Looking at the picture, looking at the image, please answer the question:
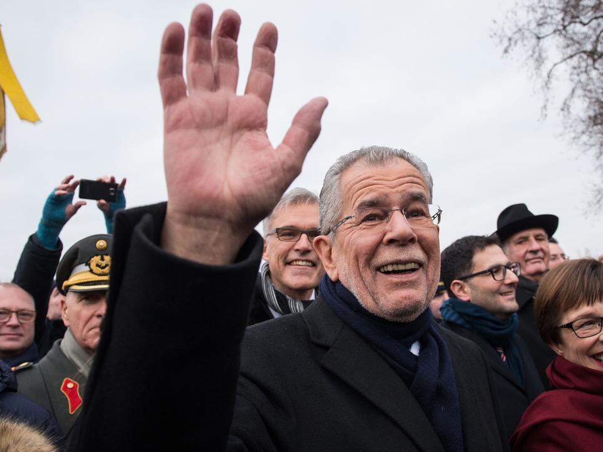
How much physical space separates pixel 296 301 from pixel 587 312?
70.6 inches

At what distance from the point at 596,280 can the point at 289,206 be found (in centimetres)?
195

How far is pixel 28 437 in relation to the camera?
1.74 metres

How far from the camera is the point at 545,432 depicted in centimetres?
237

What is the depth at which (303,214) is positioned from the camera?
3.84 metres

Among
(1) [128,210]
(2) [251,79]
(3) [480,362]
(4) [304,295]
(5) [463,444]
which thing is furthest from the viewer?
(4) [304,295]

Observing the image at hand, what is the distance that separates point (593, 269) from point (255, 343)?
185 centimetres

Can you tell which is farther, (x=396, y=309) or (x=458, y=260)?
(x=458, y=260)

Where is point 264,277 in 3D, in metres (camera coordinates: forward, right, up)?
(3.79, -0.24, -0.34)

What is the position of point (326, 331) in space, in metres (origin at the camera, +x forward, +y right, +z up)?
(1.96, 0.09, -0.37)

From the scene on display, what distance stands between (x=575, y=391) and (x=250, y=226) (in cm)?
204

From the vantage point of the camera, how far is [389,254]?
2099 millimetres

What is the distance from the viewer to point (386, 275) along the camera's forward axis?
6.84ft

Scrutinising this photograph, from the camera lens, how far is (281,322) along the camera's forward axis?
1996 millimetres

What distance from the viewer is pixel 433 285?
84.7 inches

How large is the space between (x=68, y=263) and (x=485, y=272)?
8.56ft

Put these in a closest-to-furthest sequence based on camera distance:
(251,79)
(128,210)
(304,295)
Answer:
(128,210)
(251,79)
(304,295)

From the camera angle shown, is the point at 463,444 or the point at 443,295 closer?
the point at 463,444

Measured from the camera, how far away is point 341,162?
92.3 inches

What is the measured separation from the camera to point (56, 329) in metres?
4.79

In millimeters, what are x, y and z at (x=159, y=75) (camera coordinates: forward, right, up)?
(1124, -277, 294)

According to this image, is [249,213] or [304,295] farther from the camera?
[304,295]

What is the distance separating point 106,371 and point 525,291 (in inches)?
158
